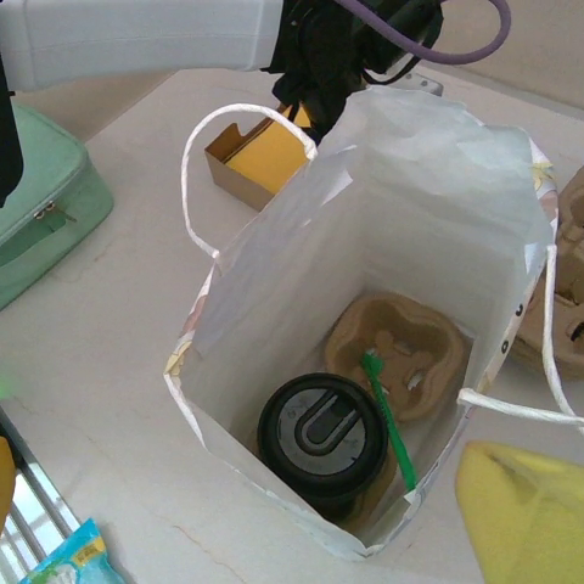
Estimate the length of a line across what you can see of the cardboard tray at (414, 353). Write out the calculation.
Physical span ~ 11.1 cm
Opposite edges: (345, 312), (450, 391)
Span in the image = sqrt((450 - 345)**2 + (391 - 312)**2) = 131 px
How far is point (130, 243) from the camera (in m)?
0.611
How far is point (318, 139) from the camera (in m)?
0.471
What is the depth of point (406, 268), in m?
0.399
